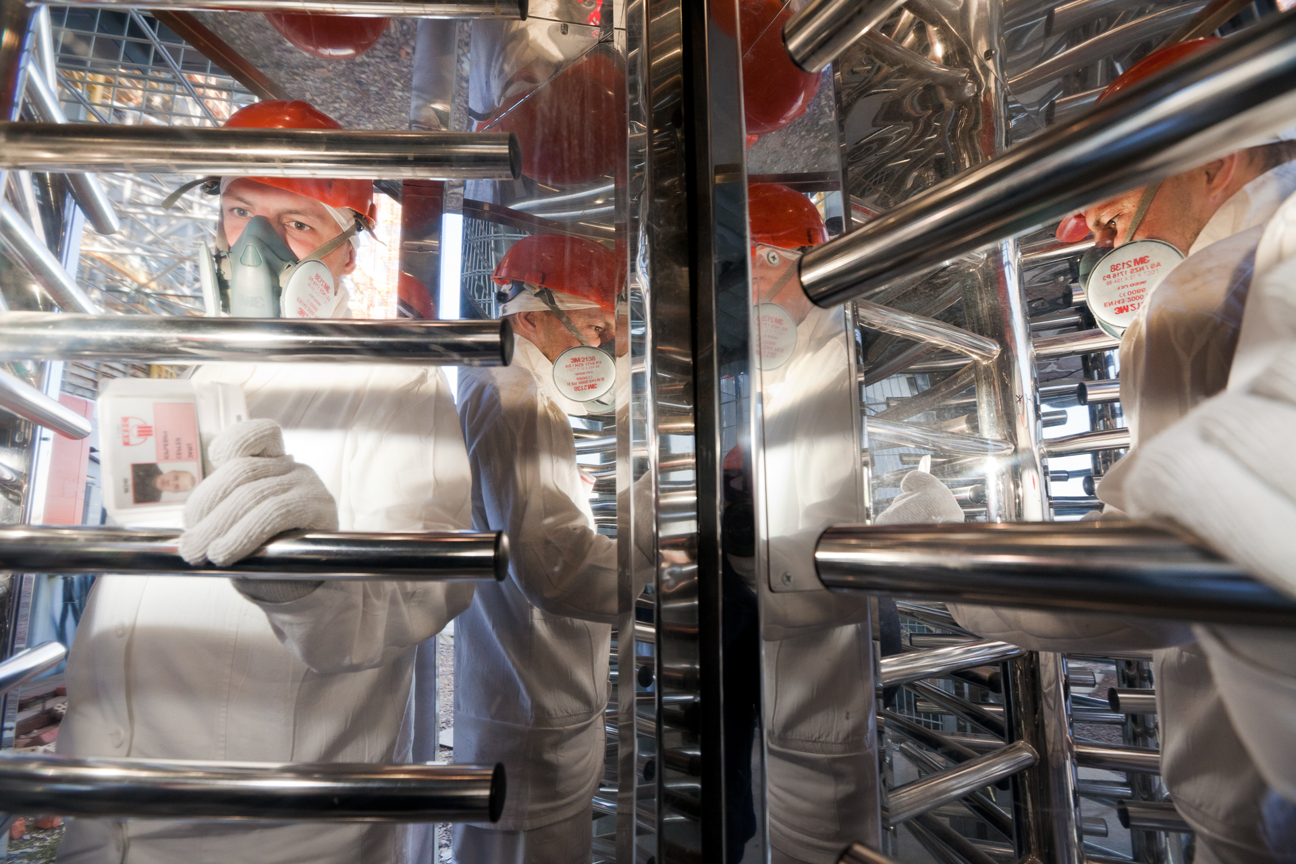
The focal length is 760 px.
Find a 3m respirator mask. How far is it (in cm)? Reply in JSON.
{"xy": [274, 276], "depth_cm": 75.7}
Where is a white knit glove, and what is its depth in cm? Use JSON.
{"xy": [252, 496], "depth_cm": 61.9}
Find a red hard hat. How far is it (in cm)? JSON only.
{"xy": [305, 184], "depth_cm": 79.7}
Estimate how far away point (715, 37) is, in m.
0.748
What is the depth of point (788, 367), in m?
0.709
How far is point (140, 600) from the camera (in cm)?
73.1
